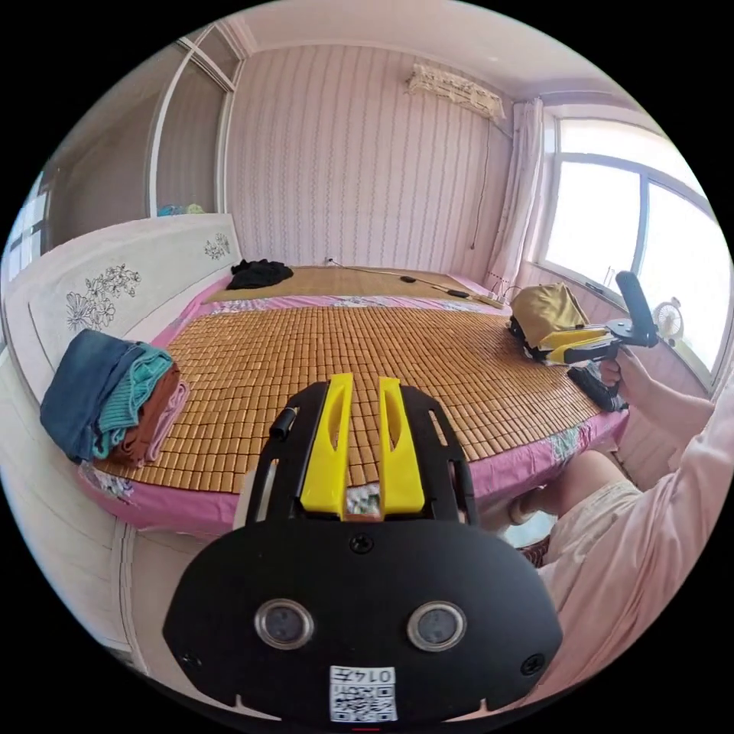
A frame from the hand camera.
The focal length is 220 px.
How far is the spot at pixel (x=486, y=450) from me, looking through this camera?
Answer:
~22.1 inches
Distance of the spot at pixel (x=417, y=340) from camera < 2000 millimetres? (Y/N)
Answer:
Y
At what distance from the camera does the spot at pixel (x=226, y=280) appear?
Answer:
~69.3 inches
